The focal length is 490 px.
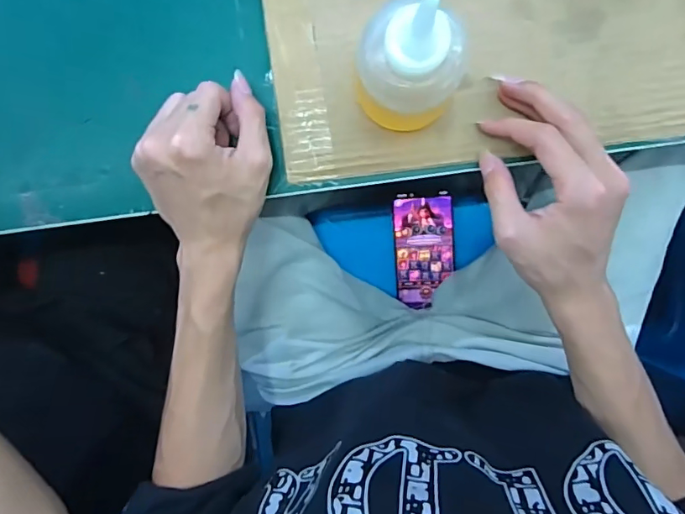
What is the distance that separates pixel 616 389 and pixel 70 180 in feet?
1.373

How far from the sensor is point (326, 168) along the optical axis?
13.49 inches

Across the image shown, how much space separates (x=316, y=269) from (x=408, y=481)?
0.893 ft

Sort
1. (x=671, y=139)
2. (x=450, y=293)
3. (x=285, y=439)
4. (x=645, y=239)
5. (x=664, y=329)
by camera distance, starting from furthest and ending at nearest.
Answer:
(x=664, y=329)
(x=450, y=293)
(x=645, y=239)
(x=285, y=439)
(x=671, y=139)

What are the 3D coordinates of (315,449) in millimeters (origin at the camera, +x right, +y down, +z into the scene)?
(-20, 142, 360)

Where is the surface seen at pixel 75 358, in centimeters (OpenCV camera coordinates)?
(-29.2, 11.1, 53.2)

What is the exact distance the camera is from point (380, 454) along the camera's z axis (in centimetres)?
30.6

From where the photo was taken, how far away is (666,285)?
0.673 metres

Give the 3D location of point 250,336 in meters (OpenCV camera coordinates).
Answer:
(-0.097, 0.084, 0.514)

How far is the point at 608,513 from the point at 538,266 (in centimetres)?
13.9

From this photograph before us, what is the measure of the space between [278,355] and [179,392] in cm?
15.0

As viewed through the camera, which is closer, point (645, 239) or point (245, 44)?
point (245, 44)

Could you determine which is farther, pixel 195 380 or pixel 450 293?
pixel 450 293

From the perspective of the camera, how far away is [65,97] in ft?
1.186

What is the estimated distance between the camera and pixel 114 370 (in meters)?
0.538

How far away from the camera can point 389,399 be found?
14.99 inches

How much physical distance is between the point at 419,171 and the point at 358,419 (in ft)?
0.614

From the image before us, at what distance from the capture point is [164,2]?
340mm

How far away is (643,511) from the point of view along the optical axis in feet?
0.830

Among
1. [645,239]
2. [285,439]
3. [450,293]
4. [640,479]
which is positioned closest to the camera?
[640,479]

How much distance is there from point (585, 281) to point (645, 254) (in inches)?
9.45

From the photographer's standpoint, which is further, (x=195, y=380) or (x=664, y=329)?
(x=664, y=329)

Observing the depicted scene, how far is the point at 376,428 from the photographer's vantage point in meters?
0.335
